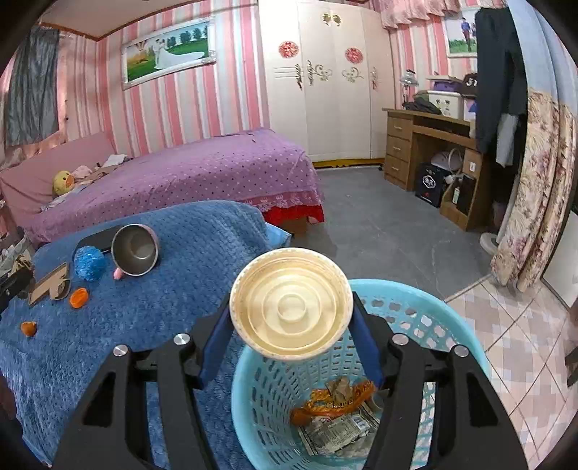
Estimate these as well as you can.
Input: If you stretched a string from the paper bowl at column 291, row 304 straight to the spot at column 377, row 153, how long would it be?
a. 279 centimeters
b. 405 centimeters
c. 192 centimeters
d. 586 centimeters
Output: a
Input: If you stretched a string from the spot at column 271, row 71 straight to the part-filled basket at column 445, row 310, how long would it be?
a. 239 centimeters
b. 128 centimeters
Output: a
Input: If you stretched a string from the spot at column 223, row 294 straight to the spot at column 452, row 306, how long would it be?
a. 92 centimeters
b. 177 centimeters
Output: a
